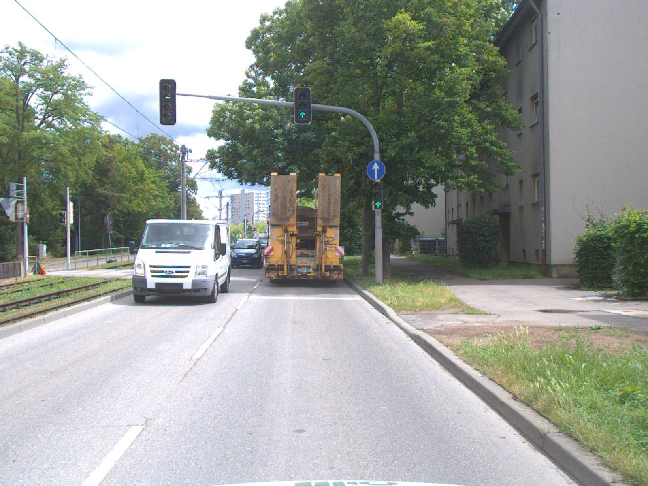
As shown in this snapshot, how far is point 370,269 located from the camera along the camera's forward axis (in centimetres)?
2624

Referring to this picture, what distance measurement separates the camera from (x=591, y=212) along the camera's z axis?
20.3 meters

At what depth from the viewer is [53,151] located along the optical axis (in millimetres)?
44902

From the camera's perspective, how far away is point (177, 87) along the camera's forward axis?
1964 centimetres

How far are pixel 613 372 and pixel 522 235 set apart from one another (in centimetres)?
2118

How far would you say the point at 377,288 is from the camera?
1777cm

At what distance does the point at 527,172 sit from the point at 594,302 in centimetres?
1086

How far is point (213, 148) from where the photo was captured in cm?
2997

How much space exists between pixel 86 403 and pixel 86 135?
43.6 metres

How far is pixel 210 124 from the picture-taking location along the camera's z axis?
30.1 metres

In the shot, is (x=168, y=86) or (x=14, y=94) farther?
(x=14, y=94)

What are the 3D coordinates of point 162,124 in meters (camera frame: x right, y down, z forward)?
(-4.93, -3.44, 19.87)

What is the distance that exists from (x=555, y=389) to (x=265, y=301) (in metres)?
11.4

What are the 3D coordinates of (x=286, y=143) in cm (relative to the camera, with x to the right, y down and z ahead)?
(-157, -395, 2717)

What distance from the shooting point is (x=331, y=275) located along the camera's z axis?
20.6m

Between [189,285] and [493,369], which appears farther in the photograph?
[189,285]

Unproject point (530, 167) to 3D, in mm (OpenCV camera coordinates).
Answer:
(7792, -2694, 24780)

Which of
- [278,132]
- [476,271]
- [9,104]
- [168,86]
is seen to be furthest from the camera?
[9,104]

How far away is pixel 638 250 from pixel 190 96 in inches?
518

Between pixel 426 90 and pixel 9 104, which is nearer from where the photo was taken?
pixel 426 90

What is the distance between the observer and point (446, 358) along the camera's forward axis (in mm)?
8327

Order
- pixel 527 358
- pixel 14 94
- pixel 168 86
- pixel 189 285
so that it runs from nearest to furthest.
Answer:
pixel 527 358
pixel 189 285
pixel 168 86
pixel 14 94

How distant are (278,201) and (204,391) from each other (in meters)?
13.9
